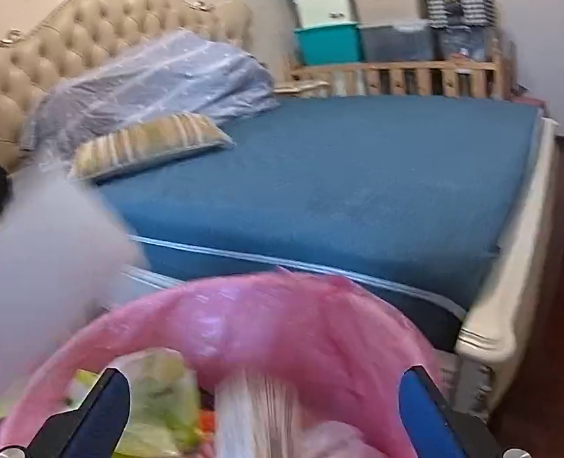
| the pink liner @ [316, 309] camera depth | 10.6 inches |
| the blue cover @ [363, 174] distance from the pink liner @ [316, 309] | 27.1 inches |
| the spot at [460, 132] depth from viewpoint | 46.9 inches |
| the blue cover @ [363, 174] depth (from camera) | 36.1 inches |
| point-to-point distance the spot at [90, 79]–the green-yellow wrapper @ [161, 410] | 68.8 inches |
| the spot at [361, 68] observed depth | 119.3 inches |
